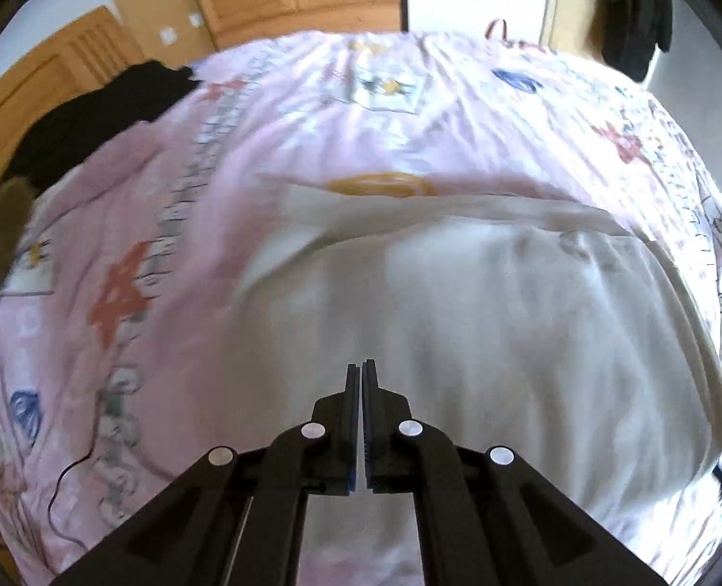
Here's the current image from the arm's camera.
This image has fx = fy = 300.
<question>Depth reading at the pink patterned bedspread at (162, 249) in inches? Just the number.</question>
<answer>12.5</answer>
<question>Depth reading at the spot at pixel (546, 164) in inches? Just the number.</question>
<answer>13.4</answer>
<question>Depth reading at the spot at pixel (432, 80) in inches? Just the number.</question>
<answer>18.3</answer>
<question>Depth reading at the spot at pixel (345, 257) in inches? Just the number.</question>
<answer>10.9</answer>
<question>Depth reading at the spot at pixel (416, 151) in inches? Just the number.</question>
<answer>14.0</answer>
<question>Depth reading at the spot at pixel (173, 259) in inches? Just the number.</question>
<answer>12.1</answer>
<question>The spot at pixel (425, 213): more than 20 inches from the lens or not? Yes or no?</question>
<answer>No</answer>
